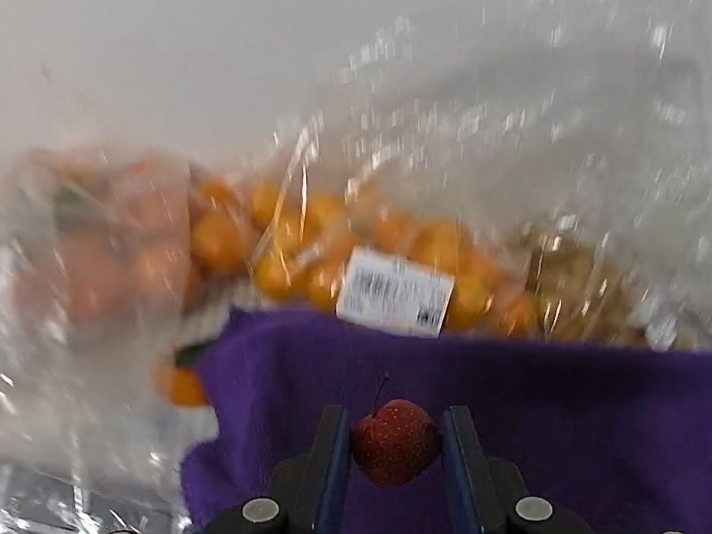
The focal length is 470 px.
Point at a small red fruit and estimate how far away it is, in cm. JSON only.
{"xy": [395, 444], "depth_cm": 11.3}
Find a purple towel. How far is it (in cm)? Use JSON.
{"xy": [646, 444], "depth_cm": 23.6}
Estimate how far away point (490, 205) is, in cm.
28.7
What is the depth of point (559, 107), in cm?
26.6
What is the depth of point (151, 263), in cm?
20.8
